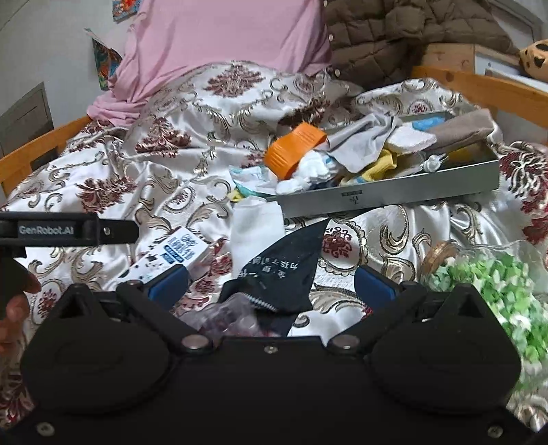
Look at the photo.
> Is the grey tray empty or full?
full of cloths and other items
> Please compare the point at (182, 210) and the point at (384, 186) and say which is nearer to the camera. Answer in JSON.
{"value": "point at (384, 186)"}
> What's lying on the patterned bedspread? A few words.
grey tray of cloths, white box, black packet, clear plastic, green-and-white bits in a clear container
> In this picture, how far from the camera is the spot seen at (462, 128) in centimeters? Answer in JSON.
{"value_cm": 23.7}
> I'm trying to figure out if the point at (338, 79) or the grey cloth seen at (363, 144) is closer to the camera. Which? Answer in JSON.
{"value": "grey cloth seen at (363, 144)"}
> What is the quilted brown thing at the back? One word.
jacket
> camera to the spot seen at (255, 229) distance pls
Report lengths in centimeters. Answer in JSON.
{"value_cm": 30.5}
